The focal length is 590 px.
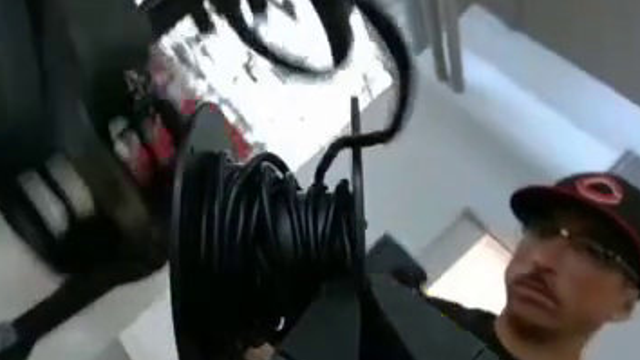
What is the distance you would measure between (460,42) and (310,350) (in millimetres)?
4074

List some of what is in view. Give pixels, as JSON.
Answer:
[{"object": "cord", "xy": [259, 259]}]

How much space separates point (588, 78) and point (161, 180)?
3.87 meters

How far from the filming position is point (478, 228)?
11.973 ft

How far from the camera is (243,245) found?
111 millimetres

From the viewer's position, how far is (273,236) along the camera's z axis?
110 mm

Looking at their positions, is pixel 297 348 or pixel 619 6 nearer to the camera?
pixel 297 348

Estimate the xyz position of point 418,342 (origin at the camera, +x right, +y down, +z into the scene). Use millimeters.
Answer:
(13, 21, 75)

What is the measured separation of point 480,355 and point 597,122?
3.81 meters

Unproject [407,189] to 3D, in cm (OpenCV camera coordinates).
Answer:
(55.4, 6.1, 377.3)

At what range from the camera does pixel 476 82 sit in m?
3.84

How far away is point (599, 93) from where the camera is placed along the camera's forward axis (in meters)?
3.56

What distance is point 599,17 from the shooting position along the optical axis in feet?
10.57

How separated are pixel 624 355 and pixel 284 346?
3470 mm

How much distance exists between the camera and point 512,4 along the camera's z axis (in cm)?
377.0

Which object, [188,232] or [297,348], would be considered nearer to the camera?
[297,348]

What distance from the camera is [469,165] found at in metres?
3.70

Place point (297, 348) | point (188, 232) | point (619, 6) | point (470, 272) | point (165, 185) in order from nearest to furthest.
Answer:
1. point (297, 348)
2. point (188, 232)
3. point (165, 185)
4. point (619, 6)
5. point (470, 272)
